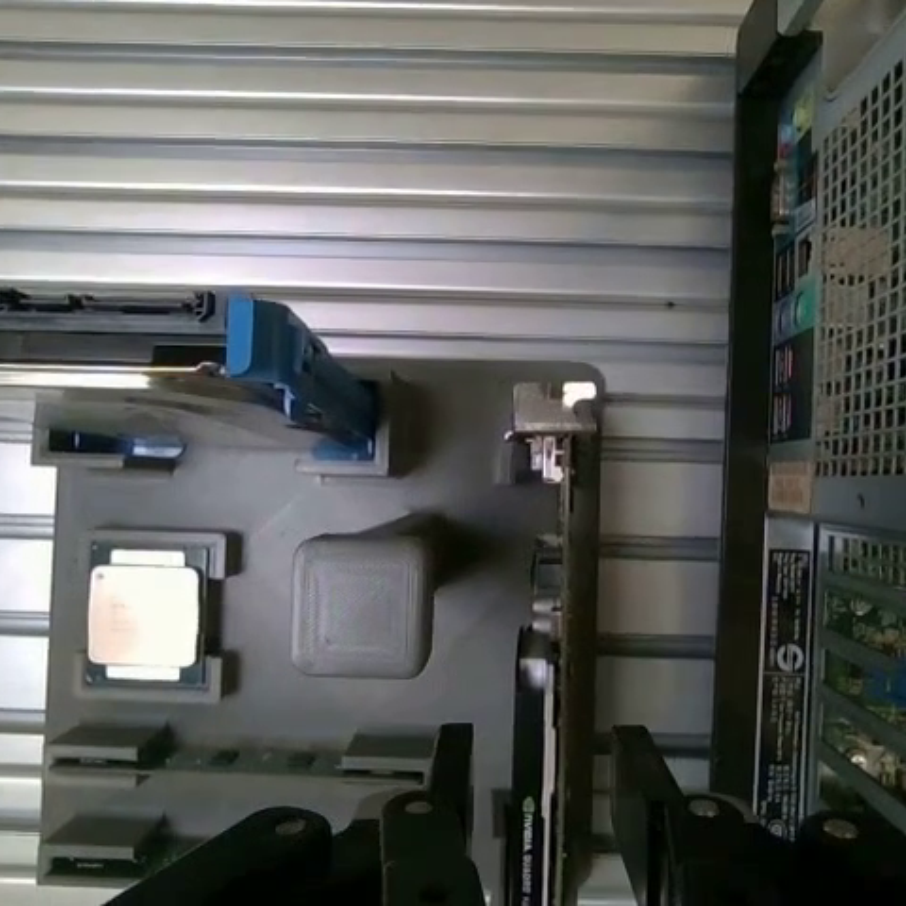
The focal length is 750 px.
Before I do anything, I need to know how wide the square silver processor chip is.
a. 2.7 inches b. 1.6 inches c. 1.0 inches
b
